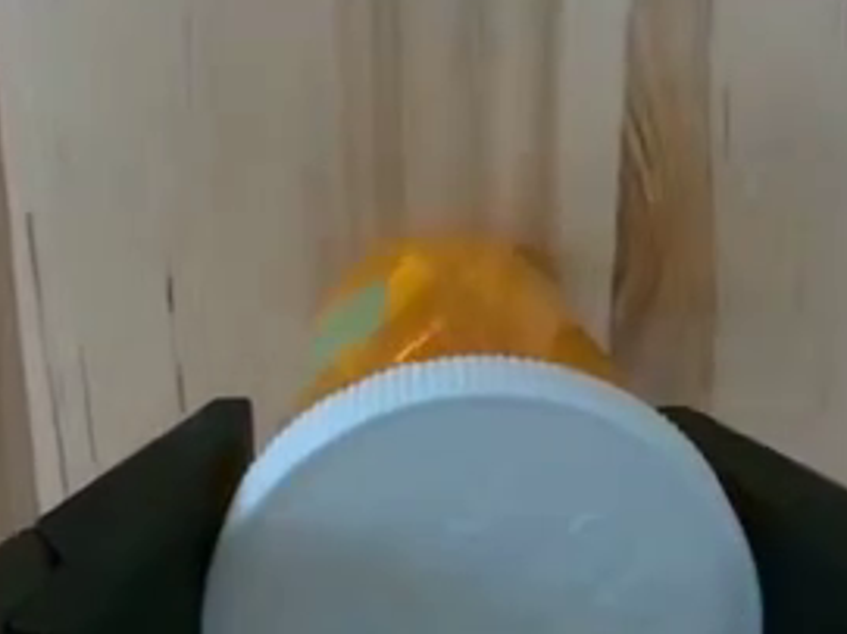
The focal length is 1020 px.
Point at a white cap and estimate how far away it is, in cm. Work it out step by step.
Location: (486, 601)
Edges: (207, 596), (757, 596)
Size in the image = 757 - 207 = 550 px
Actual size: about 4.3 cm
Depth = focal length * actual size / size in the image = 1020 * 4.3 / 550 = 8.0 cm
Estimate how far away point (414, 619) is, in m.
0.079
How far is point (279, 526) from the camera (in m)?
0.078
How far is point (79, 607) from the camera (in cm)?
6.2
